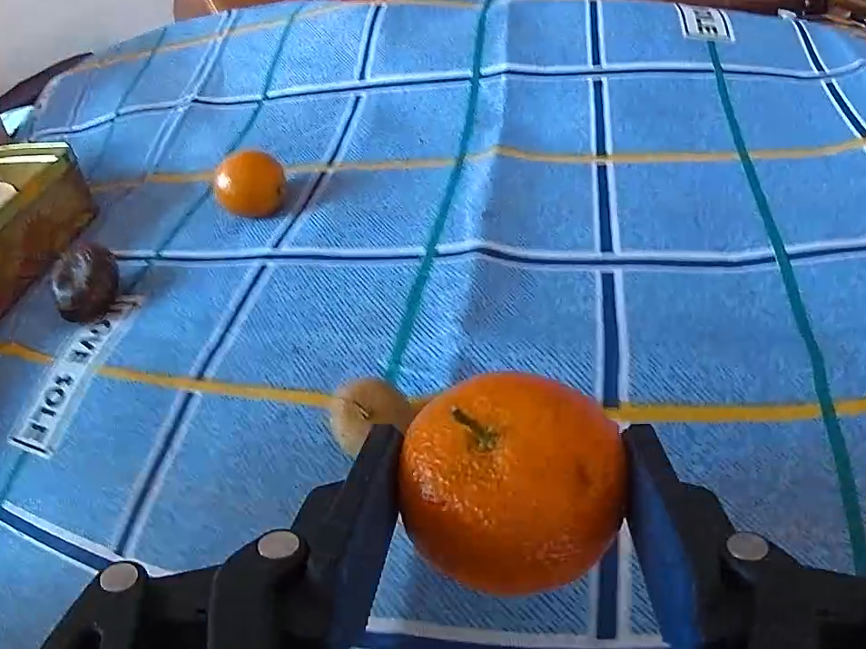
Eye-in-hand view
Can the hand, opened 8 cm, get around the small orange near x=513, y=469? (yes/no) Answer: yes
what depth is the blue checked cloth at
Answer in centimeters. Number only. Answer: 23.3
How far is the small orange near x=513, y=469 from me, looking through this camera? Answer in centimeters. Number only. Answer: 9.4
